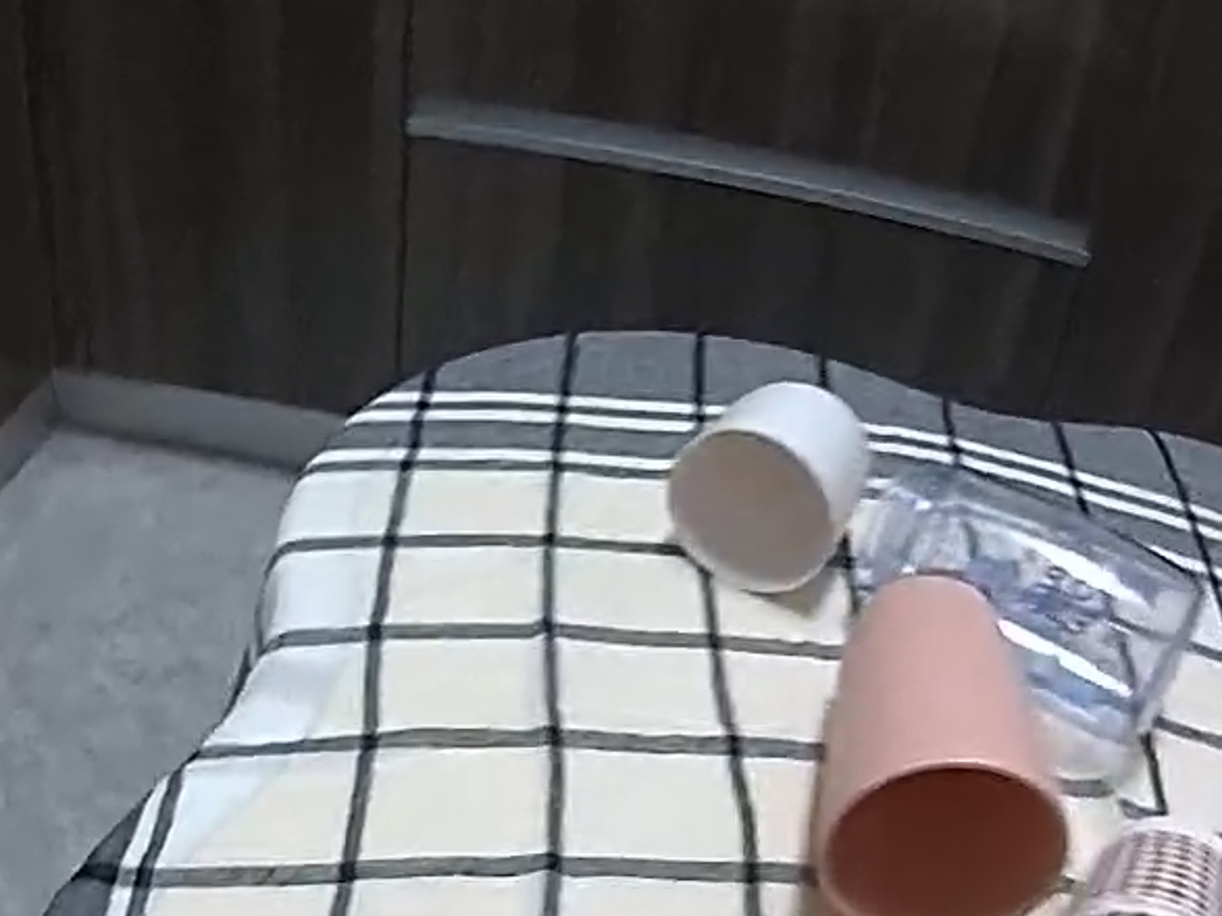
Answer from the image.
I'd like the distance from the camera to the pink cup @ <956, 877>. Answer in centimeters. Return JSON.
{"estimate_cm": 37}

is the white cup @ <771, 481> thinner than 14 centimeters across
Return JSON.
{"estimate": true}

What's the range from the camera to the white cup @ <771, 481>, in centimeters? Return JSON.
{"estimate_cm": 47}

